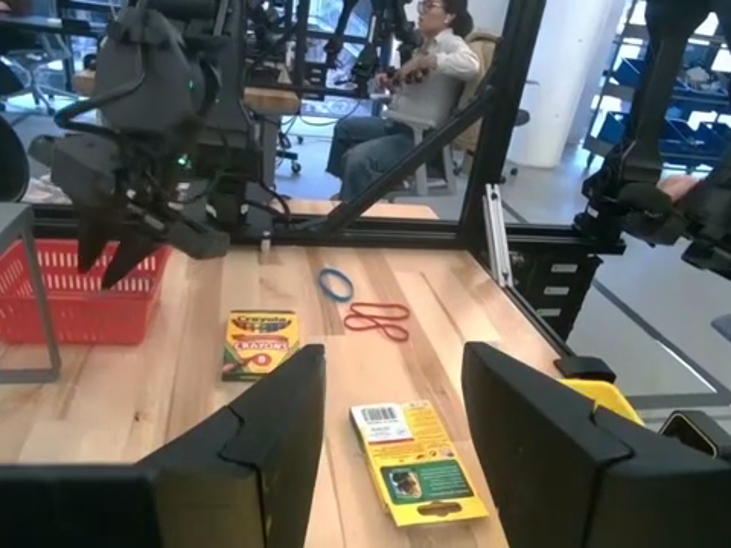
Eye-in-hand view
Of point column 69, row 60 and the crayon box seen at column 421, row 460, the camera is closer to the crayon box seen at column 421, row 460.
Of point column 329, row 303 and point column 547, row 127, the lower depth value goes to point column 329, row 303.
The actual distance between point column 256, row 169 and the crayon box seen at column 421, row 460 is close to 43.7 centimeters.
